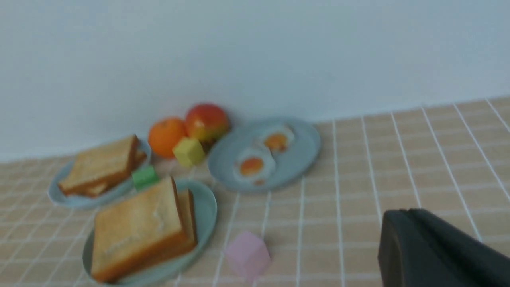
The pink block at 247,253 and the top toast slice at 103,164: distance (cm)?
Somewhere around 35.1 cm.
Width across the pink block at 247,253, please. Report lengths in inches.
I'd put it at 1.9 in.
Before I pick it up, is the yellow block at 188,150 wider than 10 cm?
No.
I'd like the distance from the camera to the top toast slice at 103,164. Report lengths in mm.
620 mm, roughly.
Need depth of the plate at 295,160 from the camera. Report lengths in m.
0.567 m, roughly.
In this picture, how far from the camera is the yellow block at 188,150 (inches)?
Maybe 23.7 in.
